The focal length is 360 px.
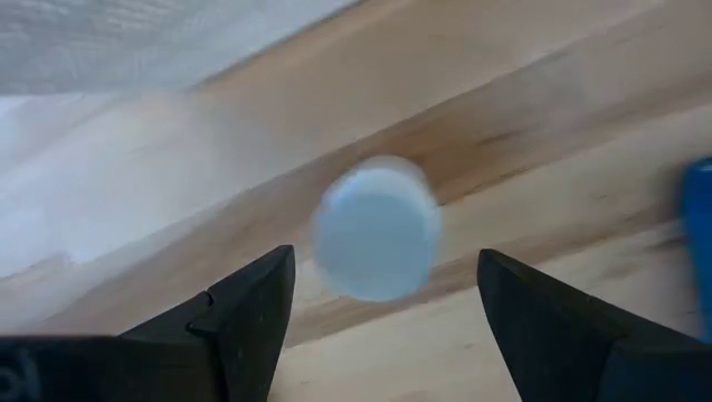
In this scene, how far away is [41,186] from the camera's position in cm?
20.0

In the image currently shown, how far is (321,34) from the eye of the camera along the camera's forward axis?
6.42 inches

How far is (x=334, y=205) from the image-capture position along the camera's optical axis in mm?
104

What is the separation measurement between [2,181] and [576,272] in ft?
1.010

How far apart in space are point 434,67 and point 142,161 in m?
0.154

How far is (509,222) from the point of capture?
170 mm

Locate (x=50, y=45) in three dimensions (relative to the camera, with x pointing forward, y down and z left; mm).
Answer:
(83, -36, 70)

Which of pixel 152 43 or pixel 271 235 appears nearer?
pixel 152 43

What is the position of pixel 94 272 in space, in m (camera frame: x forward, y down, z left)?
(0.207, 0.041, 0.150)

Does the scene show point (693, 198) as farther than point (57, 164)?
No

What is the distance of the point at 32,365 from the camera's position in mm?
35

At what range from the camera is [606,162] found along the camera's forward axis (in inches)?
6.26

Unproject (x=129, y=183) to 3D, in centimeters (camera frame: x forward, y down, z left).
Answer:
(19.2, -0.9, 12.1)

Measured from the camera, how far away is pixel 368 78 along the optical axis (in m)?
0.165

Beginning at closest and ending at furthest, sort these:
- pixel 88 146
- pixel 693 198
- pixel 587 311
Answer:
pixel 587 311 < pixel 693 198 < pixel 88 146

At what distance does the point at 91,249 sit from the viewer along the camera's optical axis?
0.670 ft

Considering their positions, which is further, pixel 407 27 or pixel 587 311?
pixel 407 27

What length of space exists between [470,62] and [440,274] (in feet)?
0.329

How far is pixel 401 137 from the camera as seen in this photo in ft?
0.553

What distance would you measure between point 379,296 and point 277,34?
0.373 feet

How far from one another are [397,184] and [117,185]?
166mm

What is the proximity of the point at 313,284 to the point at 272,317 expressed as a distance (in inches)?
4.23

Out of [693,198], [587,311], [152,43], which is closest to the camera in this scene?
[587,311]
